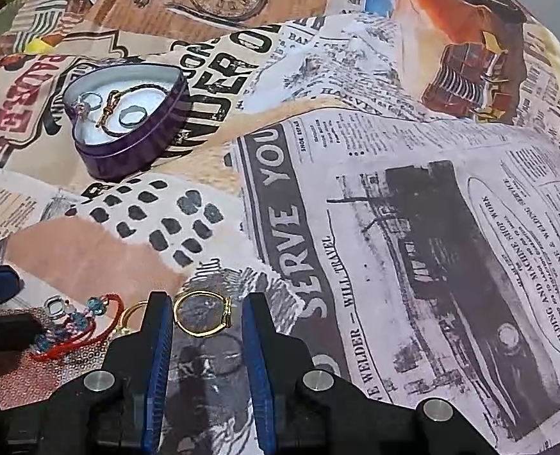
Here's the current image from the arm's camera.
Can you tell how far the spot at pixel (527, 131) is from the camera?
Approx. 316 millimeters

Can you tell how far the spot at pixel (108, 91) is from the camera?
Approx. 279 millimeters

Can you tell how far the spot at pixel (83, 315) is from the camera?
Approx. 152 millimeters

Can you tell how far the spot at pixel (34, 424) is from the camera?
Approx. 60 millimeters

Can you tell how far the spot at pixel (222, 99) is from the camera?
Approx. 302 millimeters

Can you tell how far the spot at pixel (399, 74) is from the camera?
Approx. 358 millimeters

